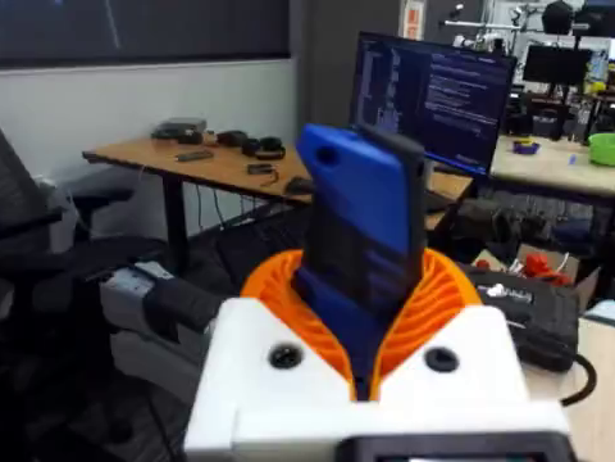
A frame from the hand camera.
What's the range from the camera to the surface at 245,130? Round it. 3.2 m.
Work out how far the surface at 110,325 is from the camera's viewpoint. Round it. 0.5 m.
Work out whether the surface at 59,159 or the surface at 469,139 is the more distant one. The surface at 59,159.
Can you see whether the surface at 149,240 or the surface at 203,108 is farther from the camera? The surface at 203,108.
From the surface at 291,235, how far is the surface at 110,325? Round it. 0.6 m.
